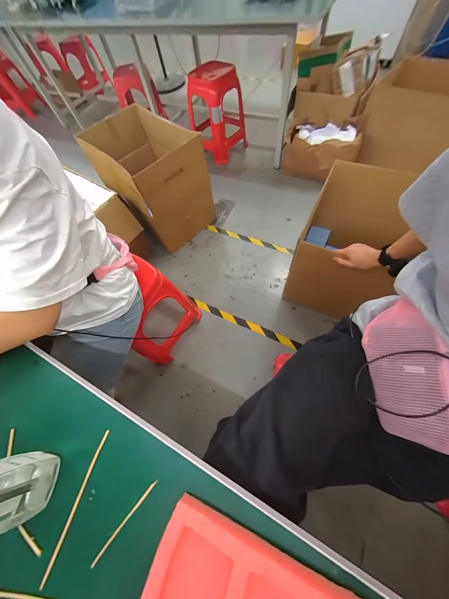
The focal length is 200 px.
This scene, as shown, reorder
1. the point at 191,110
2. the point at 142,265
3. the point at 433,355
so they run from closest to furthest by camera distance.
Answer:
1. the point at 433,355
2. the point at 142,265
3. the point at 191,110

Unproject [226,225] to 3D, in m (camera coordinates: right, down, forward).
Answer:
(0.013, -0.504, 1.404)

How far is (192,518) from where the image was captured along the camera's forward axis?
0.673ft

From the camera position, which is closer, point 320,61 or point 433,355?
point 433,355

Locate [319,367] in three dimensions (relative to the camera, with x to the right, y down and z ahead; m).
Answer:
(0.176, 0.127, 0.381)

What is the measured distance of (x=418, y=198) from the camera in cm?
27.4

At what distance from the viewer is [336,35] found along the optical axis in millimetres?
1378

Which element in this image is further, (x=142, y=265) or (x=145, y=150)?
(x=145, y=150)

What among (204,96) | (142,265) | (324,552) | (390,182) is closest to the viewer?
(324,552)

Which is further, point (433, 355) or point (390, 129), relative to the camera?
point (390, 129)

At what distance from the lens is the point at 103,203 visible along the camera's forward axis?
3.294ft

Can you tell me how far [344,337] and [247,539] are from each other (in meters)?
0.363

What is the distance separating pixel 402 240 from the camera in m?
0.515

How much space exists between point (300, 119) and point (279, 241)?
799 mm

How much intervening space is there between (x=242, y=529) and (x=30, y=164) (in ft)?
1.669

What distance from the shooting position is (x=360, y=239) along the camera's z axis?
1116 mm

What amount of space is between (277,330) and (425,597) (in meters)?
0.894

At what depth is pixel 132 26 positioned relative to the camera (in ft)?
3.992

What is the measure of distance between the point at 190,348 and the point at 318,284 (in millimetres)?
682

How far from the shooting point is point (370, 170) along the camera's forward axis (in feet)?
2.721

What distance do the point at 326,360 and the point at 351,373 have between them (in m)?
0.045

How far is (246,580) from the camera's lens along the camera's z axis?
0.596ft

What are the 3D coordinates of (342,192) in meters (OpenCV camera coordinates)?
(0.533, -0.485, 0.928)
